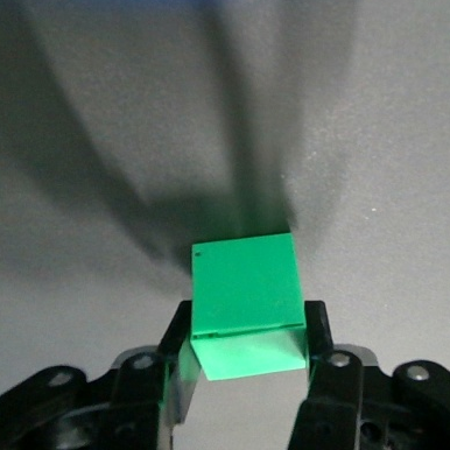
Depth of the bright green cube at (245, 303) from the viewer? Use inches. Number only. 5.4
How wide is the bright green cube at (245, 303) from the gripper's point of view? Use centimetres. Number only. 3.4
